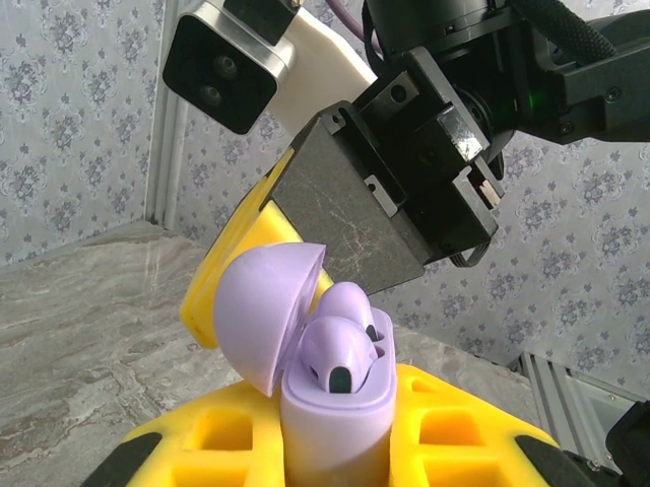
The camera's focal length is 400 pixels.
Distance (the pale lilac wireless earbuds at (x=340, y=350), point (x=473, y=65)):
0.19 m
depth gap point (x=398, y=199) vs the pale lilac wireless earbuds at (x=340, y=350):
0.07 m
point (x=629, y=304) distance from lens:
0.61 m
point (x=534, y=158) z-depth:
0.59 m
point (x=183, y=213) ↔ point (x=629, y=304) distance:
0.80 m
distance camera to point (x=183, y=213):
0.81 m
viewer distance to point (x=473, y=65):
0.21 m
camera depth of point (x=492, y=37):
0.20 m
